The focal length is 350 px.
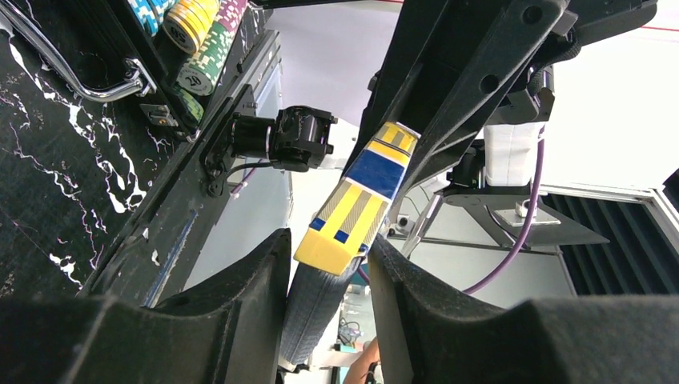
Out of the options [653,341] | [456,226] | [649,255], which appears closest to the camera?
[653,341]

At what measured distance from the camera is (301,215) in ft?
3.816

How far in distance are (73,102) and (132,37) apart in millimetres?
61

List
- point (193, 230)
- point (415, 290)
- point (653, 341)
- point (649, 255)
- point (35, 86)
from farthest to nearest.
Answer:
1. point (649, 255)
2. point (193, 230)
3. point (35, 86)
4. point (415, 290)
5. point (653, 341)

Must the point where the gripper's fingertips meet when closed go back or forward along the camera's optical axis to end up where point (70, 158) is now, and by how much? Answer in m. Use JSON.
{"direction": "forward", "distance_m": 0.089}

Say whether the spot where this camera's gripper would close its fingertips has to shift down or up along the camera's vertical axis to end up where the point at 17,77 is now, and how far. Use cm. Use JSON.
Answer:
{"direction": "up", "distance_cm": 8.6}

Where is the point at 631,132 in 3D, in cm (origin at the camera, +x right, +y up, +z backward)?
(64.8, 13.7, -74.2)

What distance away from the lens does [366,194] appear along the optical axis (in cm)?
11.9

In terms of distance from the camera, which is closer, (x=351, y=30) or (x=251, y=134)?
(x=251, y=134)

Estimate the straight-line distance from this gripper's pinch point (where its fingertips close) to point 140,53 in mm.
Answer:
206

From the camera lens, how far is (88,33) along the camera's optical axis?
23.1 centimetres

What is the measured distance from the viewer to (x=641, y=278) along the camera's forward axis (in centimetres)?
238.3

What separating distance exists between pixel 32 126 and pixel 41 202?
0.049 meters

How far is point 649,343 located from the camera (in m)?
0.031

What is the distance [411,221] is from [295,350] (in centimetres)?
92.3

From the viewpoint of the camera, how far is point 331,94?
2.589ft

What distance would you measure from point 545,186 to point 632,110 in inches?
9.38

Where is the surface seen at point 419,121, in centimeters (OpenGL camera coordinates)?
(4.2, 3.5, -16.6)

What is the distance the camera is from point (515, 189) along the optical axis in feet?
1.585

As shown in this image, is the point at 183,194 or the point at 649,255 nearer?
the point at 183,194

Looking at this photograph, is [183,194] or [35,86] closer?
[35,86]

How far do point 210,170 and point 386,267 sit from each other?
40.4 centimetres

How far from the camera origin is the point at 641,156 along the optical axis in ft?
2.555

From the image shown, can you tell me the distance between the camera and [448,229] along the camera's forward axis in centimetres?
337.3

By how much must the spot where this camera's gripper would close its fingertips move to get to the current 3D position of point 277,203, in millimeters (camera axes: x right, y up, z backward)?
(-142, -4, -749)

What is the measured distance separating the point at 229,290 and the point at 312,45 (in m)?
0.714

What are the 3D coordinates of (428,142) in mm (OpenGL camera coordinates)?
(42, 23, -152)
